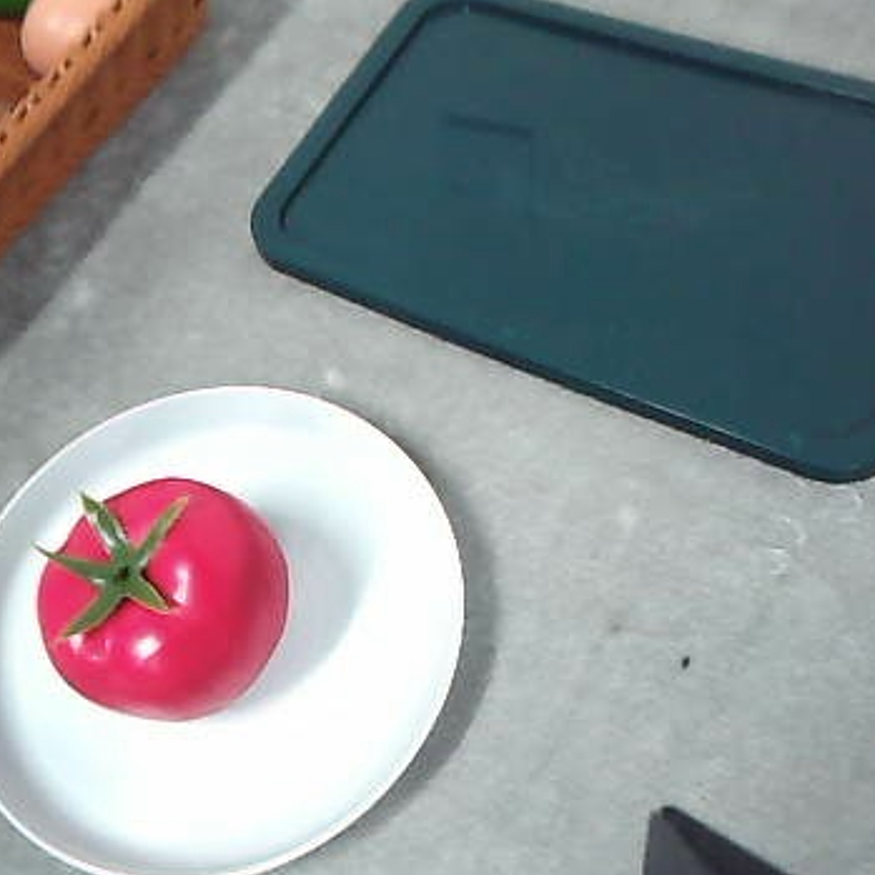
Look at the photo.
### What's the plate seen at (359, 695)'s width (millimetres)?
185 millimetres.

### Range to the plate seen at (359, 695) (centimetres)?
37.9 centimetres.

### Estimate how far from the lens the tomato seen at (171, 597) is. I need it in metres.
0.346 metres.

